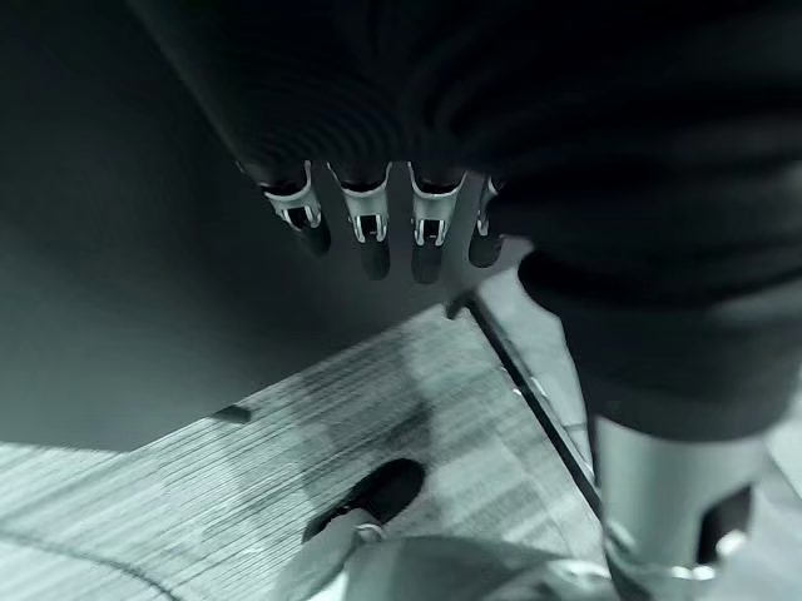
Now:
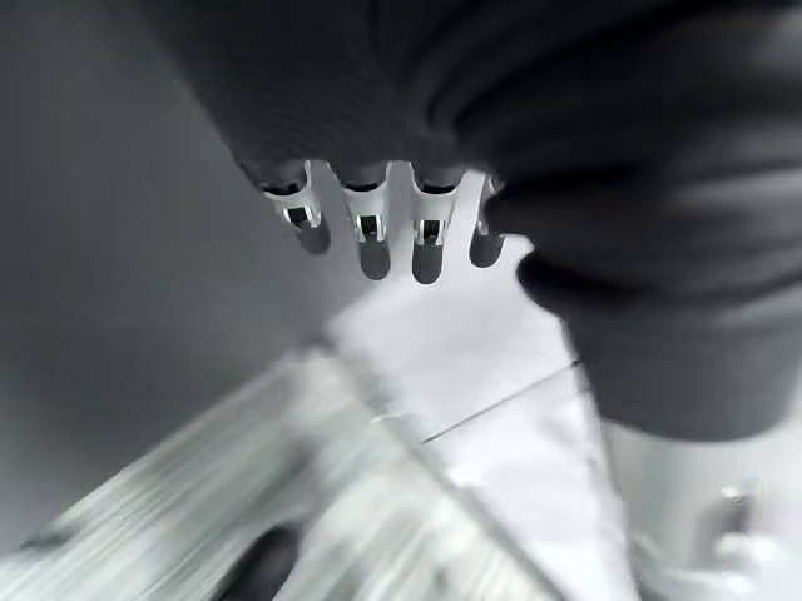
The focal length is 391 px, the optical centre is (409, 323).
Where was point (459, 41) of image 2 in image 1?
on the gripper
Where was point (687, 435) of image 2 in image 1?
on the gripper
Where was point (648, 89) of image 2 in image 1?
on the gripper
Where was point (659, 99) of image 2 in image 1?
on the gripper
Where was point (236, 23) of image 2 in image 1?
on the gripper
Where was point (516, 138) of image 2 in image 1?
on the gripper
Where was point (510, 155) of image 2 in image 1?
on the gripper
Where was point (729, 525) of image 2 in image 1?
on the gripper
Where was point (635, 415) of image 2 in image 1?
on the gripper
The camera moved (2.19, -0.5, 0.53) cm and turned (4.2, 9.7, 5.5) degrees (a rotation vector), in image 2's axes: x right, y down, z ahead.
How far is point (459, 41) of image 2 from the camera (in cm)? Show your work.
Match in image 1: it moves with the camera, so can't triangulate
Estimated depth ≈ 5.6 cm
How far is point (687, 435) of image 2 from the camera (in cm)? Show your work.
Match in image 1: it moves with the camera, so can't triangulate
Estimated depth ≈ 8.5 cm
